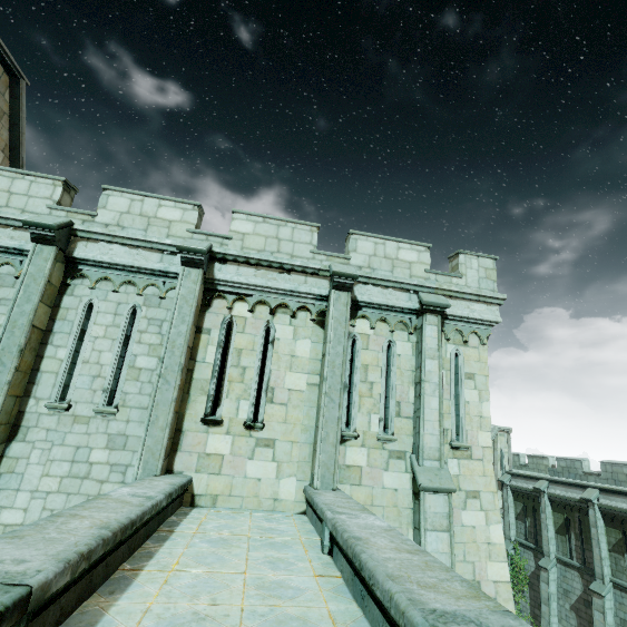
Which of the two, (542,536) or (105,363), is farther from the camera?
(542,536)

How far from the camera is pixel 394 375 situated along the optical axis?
9080 millimetres

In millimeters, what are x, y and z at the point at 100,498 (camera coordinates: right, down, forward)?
(-2848, 2492, 4802)

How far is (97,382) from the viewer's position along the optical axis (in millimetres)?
8062

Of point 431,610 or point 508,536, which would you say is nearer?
point 431,610

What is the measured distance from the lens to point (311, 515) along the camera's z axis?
278 inches

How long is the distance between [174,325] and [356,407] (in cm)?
471

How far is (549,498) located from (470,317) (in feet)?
67.7

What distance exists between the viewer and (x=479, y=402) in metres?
9.21

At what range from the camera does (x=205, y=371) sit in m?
8.49

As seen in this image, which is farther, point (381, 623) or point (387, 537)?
point (387, 537)

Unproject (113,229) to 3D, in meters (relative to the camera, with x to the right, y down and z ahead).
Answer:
(-4.81, -2.00, 8.85)

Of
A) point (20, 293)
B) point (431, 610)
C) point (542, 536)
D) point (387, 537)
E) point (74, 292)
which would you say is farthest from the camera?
point (542, 536)

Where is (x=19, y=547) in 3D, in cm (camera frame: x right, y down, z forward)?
(-233, 187, 285)

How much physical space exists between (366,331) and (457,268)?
3.39 meters

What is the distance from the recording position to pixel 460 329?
9.70 m

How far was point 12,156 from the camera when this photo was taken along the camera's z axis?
14.7 meters

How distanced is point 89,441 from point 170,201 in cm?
602

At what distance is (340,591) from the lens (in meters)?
3.92

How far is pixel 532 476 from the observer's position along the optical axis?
2381cm

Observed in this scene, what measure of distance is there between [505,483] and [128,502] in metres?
29.2

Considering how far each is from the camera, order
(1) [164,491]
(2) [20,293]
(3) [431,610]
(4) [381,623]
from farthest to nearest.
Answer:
1. (2) [20,293]
2. (1) [164,491]
3. (4) [381,623]
4. (3) [431,610]

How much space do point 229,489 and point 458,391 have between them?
242 inches
